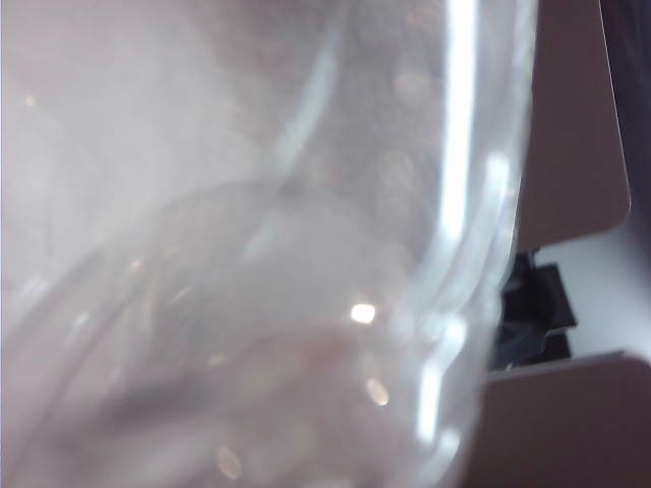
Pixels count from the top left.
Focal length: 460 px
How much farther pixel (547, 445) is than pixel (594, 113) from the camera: 165 mm.
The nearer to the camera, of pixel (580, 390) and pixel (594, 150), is pixel (594, 150).
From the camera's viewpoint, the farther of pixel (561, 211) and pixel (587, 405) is pixel (587, 405).
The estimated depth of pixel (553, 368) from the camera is 648 mm.
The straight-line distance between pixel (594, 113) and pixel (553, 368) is 348 mm.
